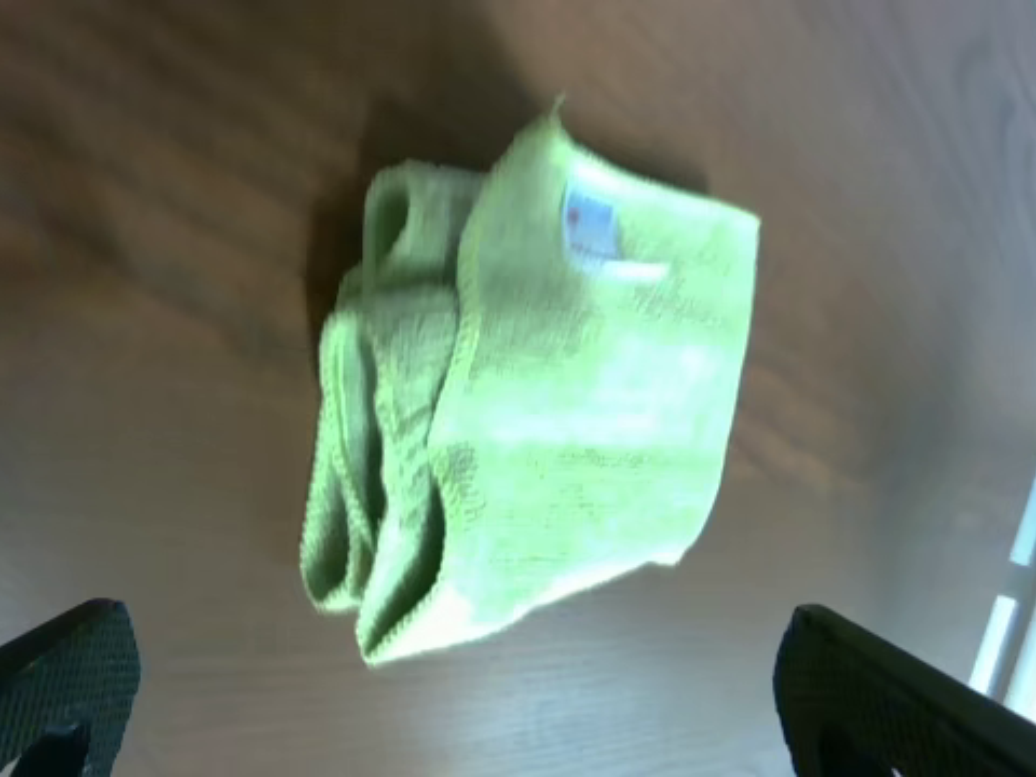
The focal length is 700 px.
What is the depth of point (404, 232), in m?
0.155
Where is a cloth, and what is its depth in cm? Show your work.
Pixel: (534, 337)
Opposite edges: (508, 624), (555, 117)
Size in pixels = √((555 - 508)² + (624 - 117)²) = 509 px
Physical size ≈ 12.6 cm
Depth = focal length · physical size / size in pixels = 700 · 12.6 / 509 = 17.3 cm
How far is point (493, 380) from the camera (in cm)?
16.0
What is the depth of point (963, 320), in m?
0.505
